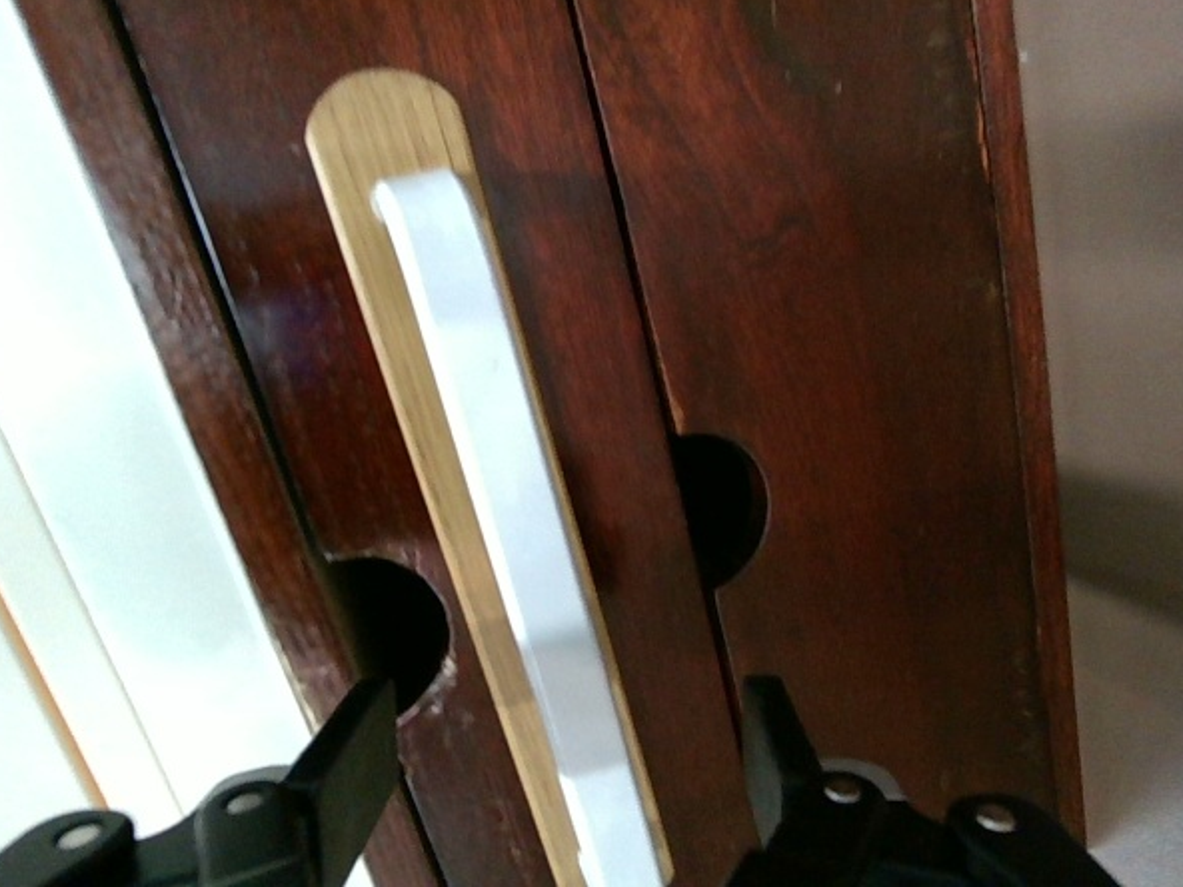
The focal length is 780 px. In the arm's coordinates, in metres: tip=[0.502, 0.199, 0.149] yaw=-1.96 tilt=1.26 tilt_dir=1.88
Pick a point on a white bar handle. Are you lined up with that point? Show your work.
White bar handle: at (502, 546)
Going straight down, the gripper lands at: (1098, 445)
Offset right in the picture ≈ -0.007 m
Offset up in the picture ≈ 0.039 m, after correcting for the viewing angle (in raw pixels, the point is below the landing spot)
Picture right, in the arm's axes = (cos(yaw), sin(yaw)) = (cos(-1.96), sin(-1.96)) = (-0.379, -0.925)
Picture up, in the arm's axes = (-sin(yaw), cos(yaw)) = (0.925, -0.379)
Move = offset right × picture right + offset up × picture up = -0.007 × (-0.379, -0.925) + 0.039 × (0.925, -0.379) = (0.039, -0.008) m
Goal = tip + move = (0.502, 0.199) + (0.039, -0.008) = (0.541, 0.191) m
Length of the move = √(0.039² + (-0.008)²) = 0.040 m
Lined up (within 0.02 m)? 0.040 ≥ 0.02, so no
